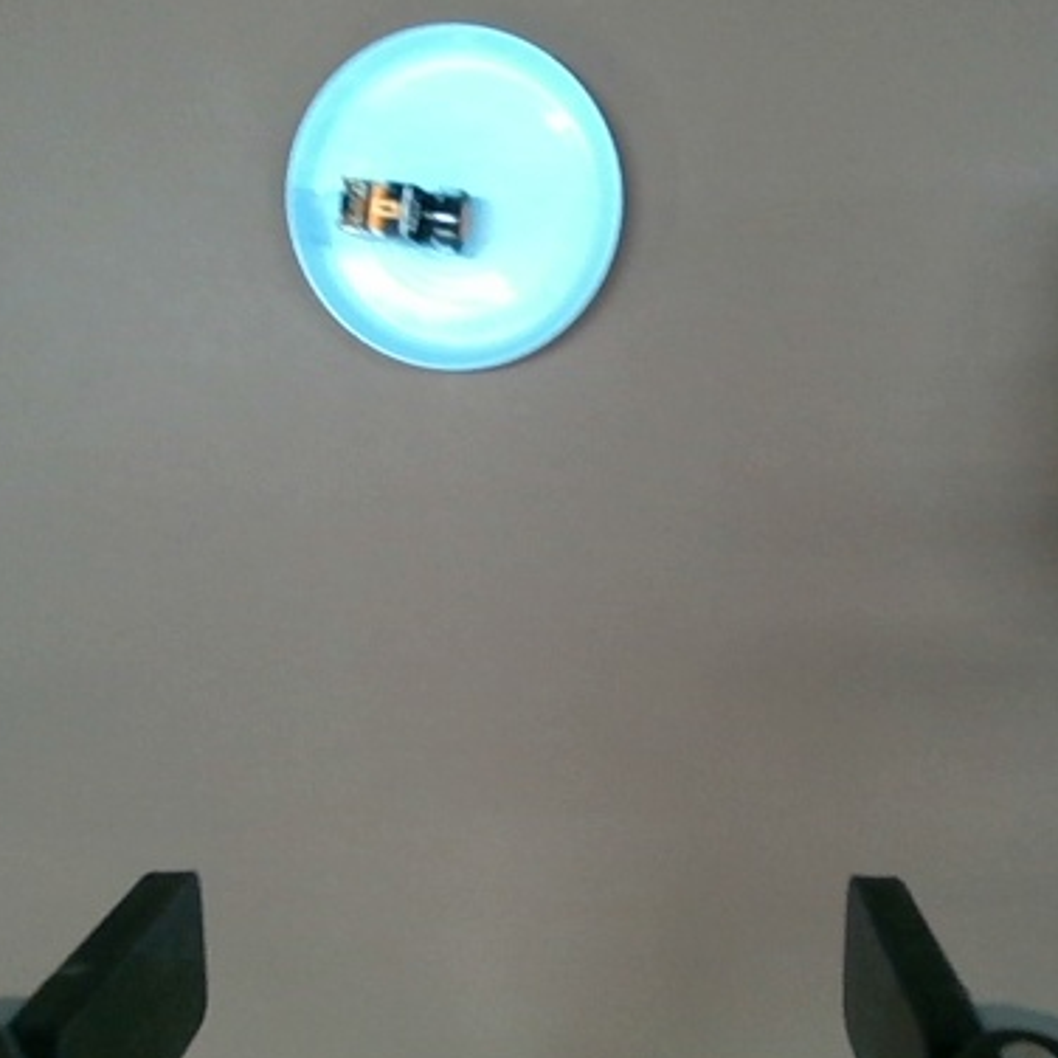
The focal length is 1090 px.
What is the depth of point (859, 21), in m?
0.592
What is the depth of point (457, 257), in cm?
61.4
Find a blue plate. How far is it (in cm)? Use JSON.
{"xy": [445, 105], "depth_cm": 60.3}
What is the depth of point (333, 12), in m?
0.606
